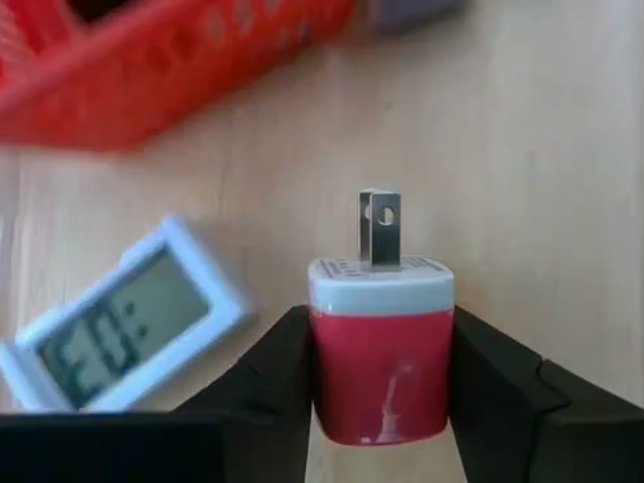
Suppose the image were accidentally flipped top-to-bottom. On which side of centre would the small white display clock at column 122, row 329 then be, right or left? Left
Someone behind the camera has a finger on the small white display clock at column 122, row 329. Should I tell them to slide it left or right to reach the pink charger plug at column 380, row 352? Right
